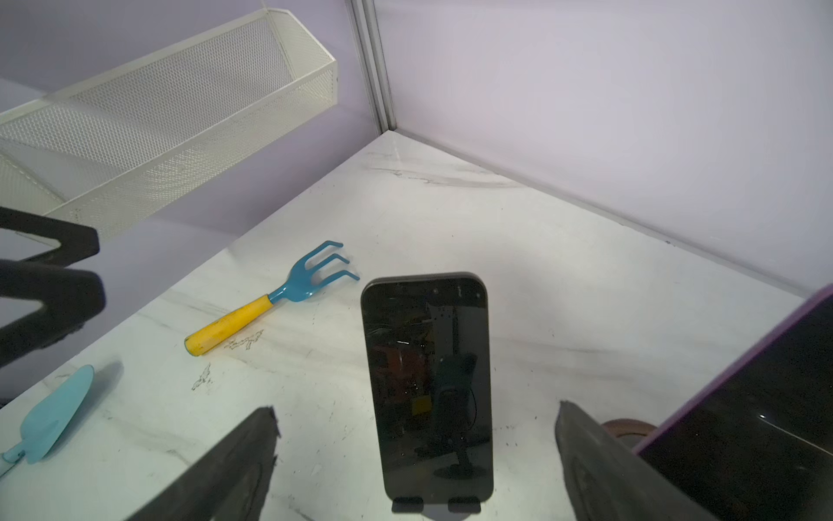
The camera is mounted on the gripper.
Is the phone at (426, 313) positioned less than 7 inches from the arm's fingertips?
yes
